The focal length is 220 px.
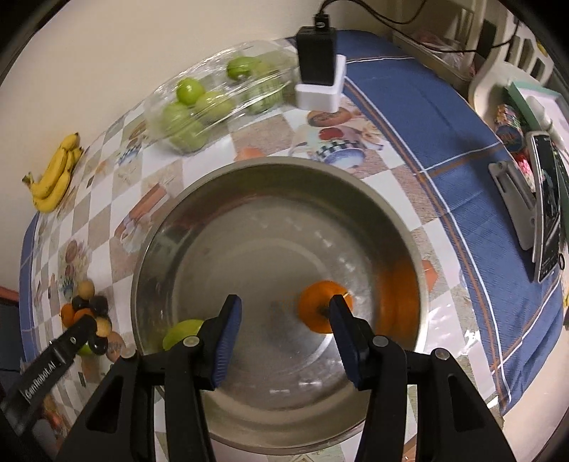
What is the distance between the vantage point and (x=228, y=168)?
6.74 inches

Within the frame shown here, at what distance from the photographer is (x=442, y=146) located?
17.9 centimetres

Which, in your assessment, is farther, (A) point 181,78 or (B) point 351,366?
(A) point 181,78

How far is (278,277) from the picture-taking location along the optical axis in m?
0.172

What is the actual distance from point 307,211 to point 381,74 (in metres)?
0.261

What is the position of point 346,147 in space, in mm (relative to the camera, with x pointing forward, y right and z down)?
(194, 62, -96)

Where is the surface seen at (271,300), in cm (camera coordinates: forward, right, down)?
(16.8, -1.0, 4.4)

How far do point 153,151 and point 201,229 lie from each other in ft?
0.548

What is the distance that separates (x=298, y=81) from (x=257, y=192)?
14.6 centimetres

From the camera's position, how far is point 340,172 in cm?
15.3

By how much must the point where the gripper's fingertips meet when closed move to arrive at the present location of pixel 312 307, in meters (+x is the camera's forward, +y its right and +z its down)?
(0.003, 0.017, 0.003)

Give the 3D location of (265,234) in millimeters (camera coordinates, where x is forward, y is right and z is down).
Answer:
(183, -15, -9)

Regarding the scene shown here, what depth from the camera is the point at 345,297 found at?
5.31 inches

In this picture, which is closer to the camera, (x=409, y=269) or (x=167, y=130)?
(x=409, y=269)

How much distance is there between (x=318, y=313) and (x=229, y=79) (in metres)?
0.327

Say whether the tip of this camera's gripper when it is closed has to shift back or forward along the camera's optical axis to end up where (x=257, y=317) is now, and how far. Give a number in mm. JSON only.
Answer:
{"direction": "forward", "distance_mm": 37}

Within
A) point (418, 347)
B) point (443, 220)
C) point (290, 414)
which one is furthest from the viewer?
point (443, 220)

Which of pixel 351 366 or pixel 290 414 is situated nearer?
pixel 351 366

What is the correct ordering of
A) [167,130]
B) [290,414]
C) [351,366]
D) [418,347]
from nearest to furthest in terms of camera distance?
[351,366]
[418,347]
[290,414]
[167,130]

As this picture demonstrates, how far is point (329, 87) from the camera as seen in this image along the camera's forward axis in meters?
0.189

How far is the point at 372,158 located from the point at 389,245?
0.095 meters

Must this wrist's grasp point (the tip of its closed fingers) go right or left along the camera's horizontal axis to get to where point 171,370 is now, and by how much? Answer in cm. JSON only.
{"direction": "left", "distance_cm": 3.8}

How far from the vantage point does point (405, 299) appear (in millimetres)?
131

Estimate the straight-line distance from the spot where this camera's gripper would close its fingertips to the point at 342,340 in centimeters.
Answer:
4.9

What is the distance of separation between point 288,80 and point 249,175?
0.131 m

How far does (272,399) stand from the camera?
0.145 meters

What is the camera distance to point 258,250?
181 millimetres
